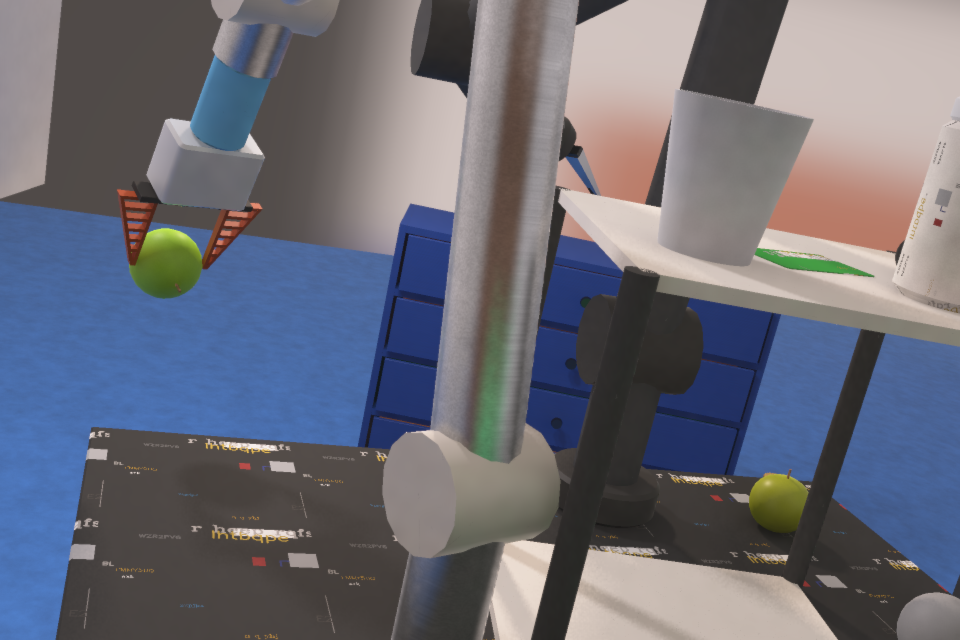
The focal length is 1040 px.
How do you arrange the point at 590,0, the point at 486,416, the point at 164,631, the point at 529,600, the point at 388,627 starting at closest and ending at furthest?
the point at 486,416 → the point at 164,631 → the point at 388,627 → the point at 529,600 → the point at 590,0

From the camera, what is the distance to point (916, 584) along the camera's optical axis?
1.026 m

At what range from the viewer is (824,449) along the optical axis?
36.34 inches

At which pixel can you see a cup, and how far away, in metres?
[725,175], 0.625 metres

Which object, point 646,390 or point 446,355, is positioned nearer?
point 446,355

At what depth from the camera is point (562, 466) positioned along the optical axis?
103.5 centimetres

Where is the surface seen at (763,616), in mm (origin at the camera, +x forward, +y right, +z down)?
(879, 240, 251)

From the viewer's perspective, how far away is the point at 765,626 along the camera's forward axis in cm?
86.3

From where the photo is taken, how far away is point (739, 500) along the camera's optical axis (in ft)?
3.733

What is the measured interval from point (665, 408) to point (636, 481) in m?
1.479

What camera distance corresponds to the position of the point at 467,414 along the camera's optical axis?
1.903 feet

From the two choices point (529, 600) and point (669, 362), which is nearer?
point (529, 600)

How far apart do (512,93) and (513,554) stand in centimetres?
46.9

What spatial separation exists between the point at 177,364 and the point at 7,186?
220.9 cm

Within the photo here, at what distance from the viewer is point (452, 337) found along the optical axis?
582mm

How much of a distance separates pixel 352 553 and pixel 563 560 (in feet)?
0.971

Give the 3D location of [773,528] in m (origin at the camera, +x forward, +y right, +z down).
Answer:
(1.060, 0.299, 0.212)

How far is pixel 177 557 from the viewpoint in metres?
0.797
